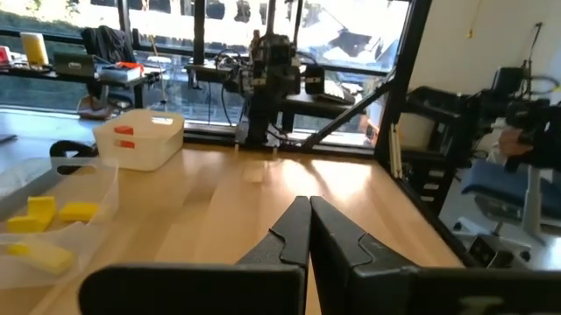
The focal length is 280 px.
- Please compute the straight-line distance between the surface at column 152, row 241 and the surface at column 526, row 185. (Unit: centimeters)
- 168.6cm
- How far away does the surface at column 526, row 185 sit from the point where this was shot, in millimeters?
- 1378mm
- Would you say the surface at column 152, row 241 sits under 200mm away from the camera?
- No
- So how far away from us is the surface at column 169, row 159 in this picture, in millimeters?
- 679mm
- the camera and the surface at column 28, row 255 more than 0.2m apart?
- Yes
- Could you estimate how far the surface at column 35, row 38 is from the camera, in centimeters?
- 191.0cm
